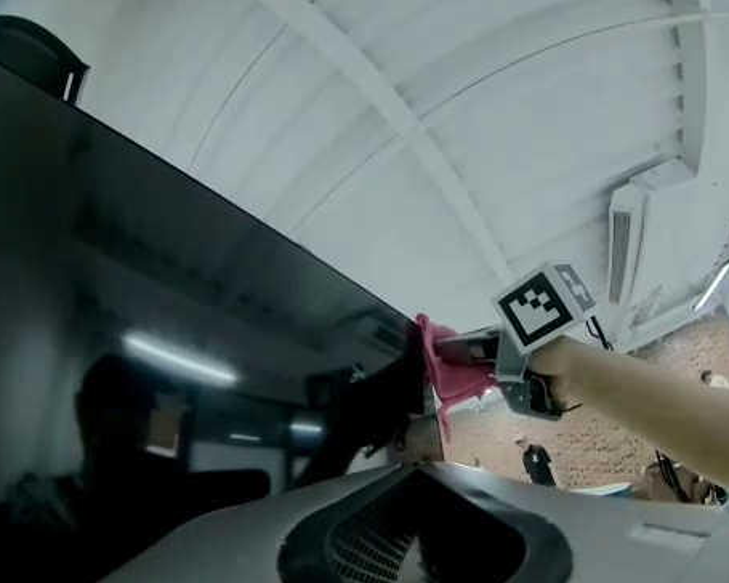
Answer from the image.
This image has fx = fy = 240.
Subtracting the depth of the cloth near (x=447, y=370) from that of the spot at pixel (x=412, y=181) gives 1.01m.
The direct distance between the cloth near (x=447, y=370) and the spot at pixel (x=577, y=212) works out to 1.83m.
Measured from the camera, the spot at pixel (x=426, y=164) is 1.19m away.
distance from the spot at pixel (x=426, y=164) to the spot at pixel (x=582, y=357) is roughly 1.27m
From the viewpoint of this photo, the spot at pixel (x=582, y=357) is 0.16m away.
Looking through the camera, the spot at pixel (x=577, y=212) is about 1.30m away.
The distance from the camera to the spot at pixel (x=609, y=194) is 1.15m.
